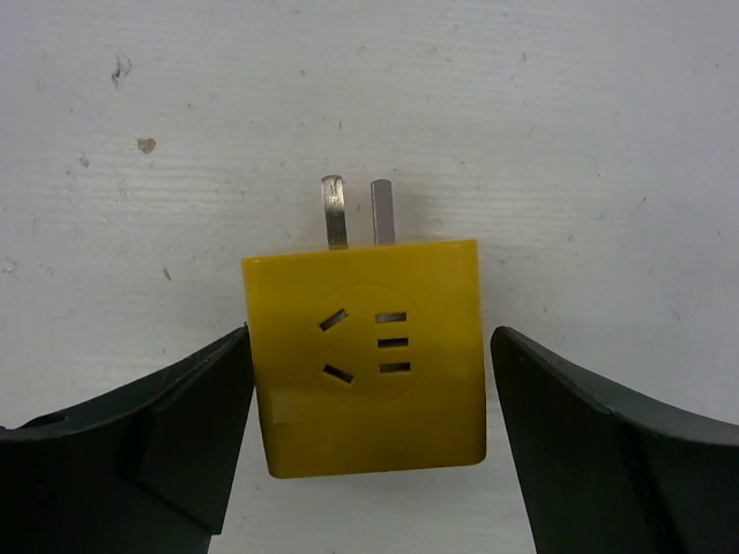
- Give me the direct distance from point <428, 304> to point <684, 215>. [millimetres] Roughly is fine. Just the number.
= 119
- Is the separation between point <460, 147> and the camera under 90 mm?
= nope
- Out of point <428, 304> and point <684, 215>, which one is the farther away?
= point <684, 215>
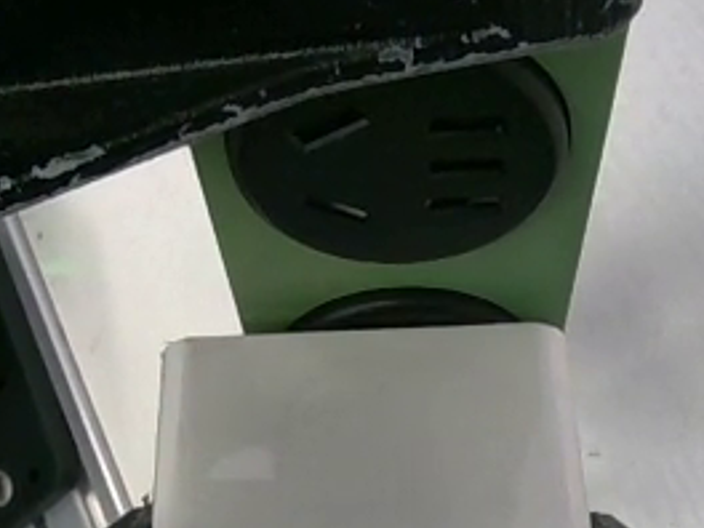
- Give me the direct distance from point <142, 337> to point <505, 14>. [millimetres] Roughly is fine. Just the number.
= 299
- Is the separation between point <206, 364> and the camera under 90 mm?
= nope
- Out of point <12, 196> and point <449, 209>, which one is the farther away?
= point <449, 209>
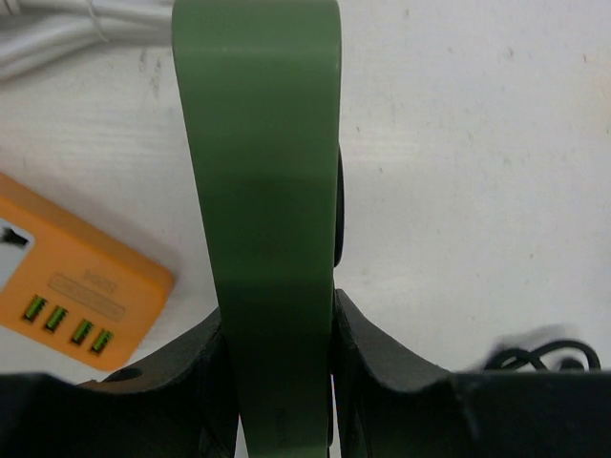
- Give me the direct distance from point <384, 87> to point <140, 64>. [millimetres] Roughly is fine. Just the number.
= 132
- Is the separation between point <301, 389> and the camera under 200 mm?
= yep
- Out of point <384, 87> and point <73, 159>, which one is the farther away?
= point <384, 87>
